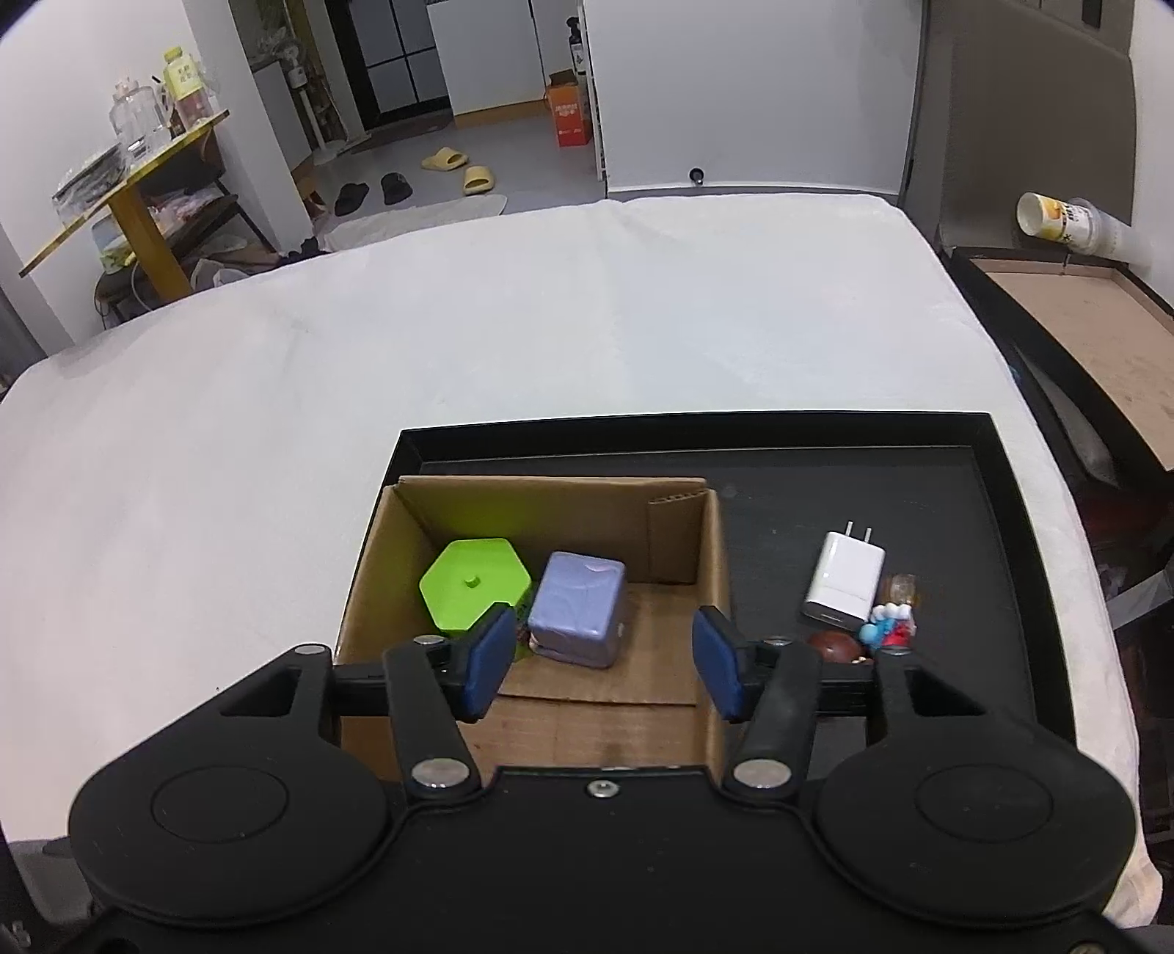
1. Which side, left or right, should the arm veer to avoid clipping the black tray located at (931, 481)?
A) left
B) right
A
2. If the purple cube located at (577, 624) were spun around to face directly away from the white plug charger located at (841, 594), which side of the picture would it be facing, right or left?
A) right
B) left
B
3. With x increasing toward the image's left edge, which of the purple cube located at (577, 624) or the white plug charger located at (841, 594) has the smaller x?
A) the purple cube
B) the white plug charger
B
